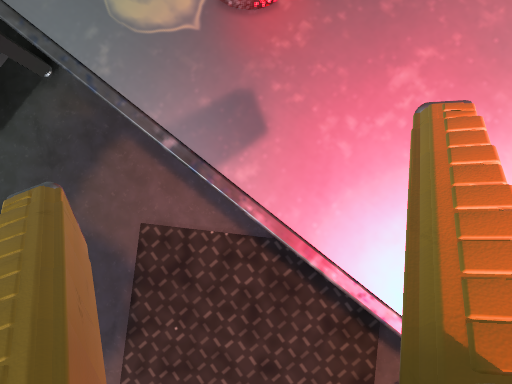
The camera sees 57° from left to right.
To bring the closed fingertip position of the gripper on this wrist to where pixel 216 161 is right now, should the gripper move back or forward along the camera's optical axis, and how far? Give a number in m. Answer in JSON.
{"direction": "forward", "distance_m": 0.216}

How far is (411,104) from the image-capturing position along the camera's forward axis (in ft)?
1.22

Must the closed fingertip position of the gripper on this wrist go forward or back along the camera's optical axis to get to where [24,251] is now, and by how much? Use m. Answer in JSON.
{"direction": "back", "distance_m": 0.049}

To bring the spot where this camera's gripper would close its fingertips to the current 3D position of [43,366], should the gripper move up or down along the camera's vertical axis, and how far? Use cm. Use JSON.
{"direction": "down", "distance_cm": 3.6}

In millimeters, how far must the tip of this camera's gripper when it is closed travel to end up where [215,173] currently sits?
217

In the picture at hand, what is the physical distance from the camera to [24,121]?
1.22 metres

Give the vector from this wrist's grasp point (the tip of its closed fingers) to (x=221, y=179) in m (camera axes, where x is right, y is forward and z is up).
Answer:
(-0.023, 0.214, 0.005)

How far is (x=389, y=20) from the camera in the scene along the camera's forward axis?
379 mm

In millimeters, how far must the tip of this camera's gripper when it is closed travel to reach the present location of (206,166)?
220

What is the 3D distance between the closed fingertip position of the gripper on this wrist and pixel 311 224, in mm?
212

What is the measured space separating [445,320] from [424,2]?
1.205 feet

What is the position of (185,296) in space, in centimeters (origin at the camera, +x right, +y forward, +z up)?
(-17.1, 113.7, -25.4)

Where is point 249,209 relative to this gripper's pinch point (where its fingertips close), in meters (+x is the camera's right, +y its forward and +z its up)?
(0.000, 0.210, -0.019)

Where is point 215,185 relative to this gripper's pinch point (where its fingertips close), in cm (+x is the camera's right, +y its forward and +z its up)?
(-2.8, 21.4, 0.0)

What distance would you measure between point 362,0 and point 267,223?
198mm

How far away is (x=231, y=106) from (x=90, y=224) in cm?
90.0

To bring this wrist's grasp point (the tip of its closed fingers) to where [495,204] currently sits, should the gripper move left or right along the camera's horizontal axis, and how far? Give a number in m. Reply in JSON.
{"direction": "right", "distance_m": 0.054}

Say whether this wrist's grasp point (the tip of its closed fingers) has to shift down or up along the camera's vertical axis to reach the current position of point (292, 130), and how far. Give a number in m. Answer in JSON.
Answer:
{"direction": "up", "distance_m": 0.045}

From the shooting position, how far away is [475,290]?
7.5 cm

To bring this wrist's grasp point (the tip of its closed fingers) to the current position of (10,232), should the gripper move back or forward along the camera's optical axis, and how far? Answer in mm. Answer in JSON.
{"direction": "back", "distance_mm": 38}
